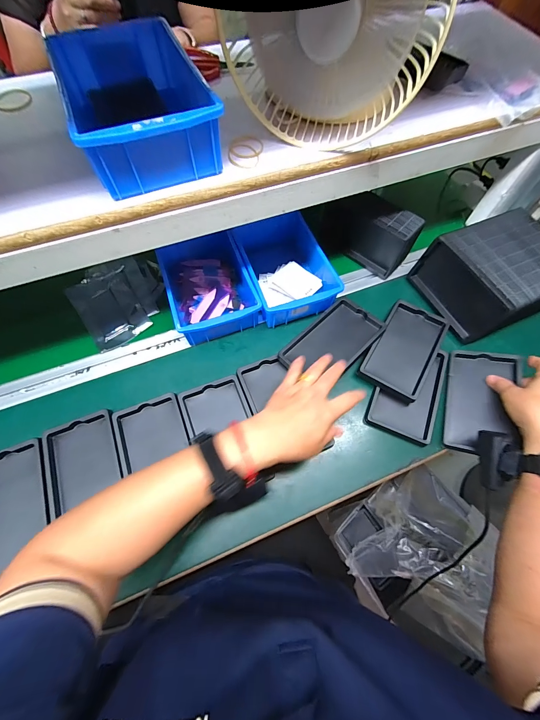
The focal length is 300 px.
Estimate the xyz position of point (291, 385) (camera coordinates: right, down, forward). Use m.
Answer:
(0.026, 0.031, 0.357)

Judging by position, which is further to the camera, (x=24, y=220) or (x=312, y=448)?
(x=24, y=220)

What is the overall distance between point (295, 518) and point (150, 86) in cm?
55.9

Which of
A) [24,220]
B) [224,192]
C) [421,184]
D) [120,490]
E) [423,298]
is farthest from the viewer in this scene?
[421,184]

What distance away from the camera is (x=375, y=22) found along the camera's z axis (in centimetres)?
27.8

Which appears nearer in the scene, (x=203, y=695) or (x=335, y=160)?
(x=203, y=695)

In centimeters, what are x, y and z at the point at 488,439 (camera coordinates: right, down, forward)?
(28.0, 10.2, 37.9)

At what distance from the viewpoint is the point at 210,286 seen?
20.05 inches

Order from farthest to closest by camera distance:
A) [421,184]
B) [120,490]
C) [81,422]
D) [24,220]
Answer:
[421,184] > [81,422] > [24,220] > [120,490]

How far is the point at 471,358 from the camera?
0.474 m

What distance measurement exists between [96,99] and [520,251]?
61.6cm

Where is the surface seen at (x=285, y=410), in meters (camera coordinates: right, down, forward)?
(0.017, 0.055, 0.321)

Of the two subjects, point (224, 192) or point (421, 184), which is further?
point (421, 184)

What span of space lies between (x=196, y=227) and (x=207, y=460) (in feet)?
0.837

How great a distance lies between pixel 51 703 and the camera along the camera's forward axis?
6.51 inches

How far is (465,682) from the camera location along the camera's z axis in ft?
0.661

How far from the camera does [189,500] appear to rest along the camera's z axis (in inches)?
10.74

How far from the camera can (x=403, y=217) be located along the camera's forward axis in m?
0.484

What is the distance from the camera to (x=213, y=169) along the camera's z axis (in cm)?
30.9

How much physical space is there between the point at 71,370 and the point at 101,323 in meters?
0.088

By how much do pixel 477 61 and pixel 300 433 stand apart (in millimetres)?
517

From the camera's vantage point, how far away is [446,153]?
1.278ft

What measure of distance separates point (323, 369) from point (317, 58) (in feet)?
1.018
